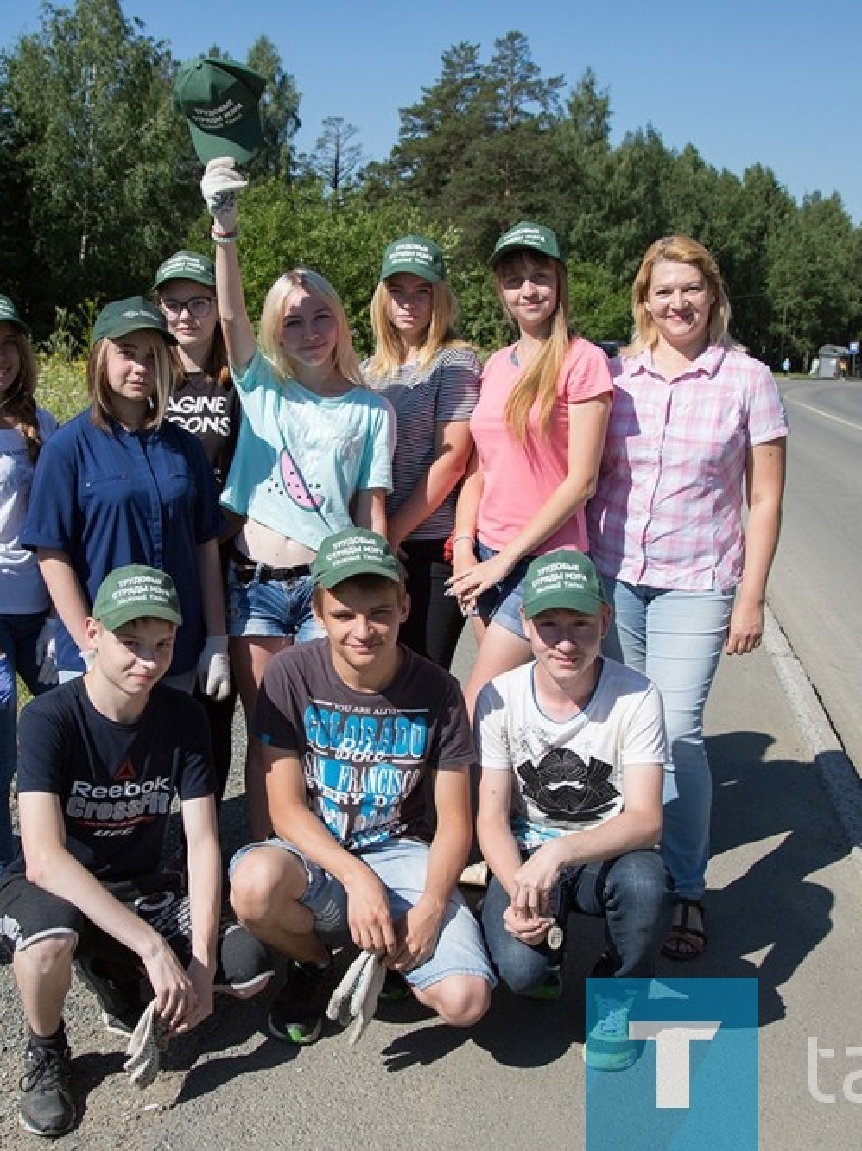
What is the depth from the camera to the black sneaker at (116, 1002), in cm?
303.3
